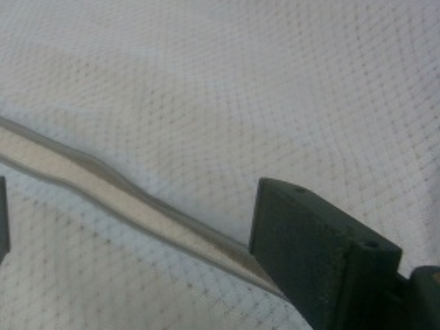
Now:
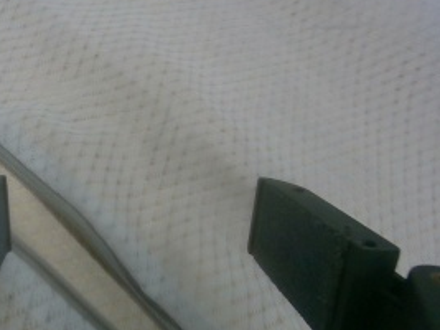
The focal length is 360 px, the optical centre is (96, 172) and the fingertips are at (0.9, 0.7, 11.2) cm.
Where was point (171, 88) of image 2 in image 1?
[152, 73]
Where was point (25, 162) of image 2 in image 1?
[53, 137]
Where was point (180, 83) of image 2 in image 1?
[158, 68]
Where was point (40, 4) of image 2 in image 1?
[43, 45]
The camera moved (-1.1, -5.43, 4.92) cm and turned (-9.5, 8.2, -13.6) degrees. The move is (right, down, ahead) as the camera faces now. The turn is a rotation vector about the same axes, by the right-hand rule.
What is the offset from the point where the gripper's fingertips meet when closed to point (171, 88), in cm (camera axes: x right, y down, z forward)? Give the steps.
In image 1: (152, 73)
Lens distortion: small
With the camera's turn undone = (152, 73) rotated by (9.5, -8.2, 13.6) degrees = (132, 19)
Shift in y = 19 - 88 = -69 px
Pixels from centre = 19 - 172 = -153 px
Depth = (focal length × move down - pixels from centre × move ahead) / shift = (360 × (-5.43) - (-153) × 4.92) / (-69) = (-1954.8 - (-752.76)) / (-69) = -1202.04 / (-69) = 17.4 cm
Right of the camera = (x - centre x) × depth / focal length = (171 - 96) × 17.4 / 360 = 3.6 cm
Down from the camera = (y - centre y) × depth / focal length = (88 - 172) × 17.4 / 360 = -4.1 cm
From the fingertips = (right, down, depth) - fingertips = (3.6, -4.1, 17.4) - (0.9, 0.7, 11.2) = (2.7, -4.8, 6.2) cm
Between the fingers? no
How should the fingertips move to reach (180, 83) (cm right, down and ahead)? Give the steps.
In image 1: (158, 68)
Lens distortion: small
With the camera's turn undone = (158, 68) rotated by (9.5, -8.2, 13.6) degrees = (139, 15)
Shift in y = 15 - 83 = -68 px
Pixels from centre = 15 - 172 = -157 px
Depth = (focal length × move down - pixels from centre × move ahead) / shift = (360 × (-5.43) - (-157) × 4.92) / (-68) = (-1954.8 - (-772.44)) / (-68) = -1182.36 / (-68) = 17.4 cm
Right of the camera = (x - centre x) × depth / focal length = (180 - 96) × 17.4 / 360 = 4.1 cm
Down from the camera = (y - centre y) × depth / focal length = (83 - 172) × 17.4 / 360 = -4.3 cm
From the fingertips = (right, down, depth) - fingertips = (4.1, -4.3, 17.4) - (0.9, 0.7, 11.2) = (3.2, -5.0, 6.2) cm
Between the fingers? no
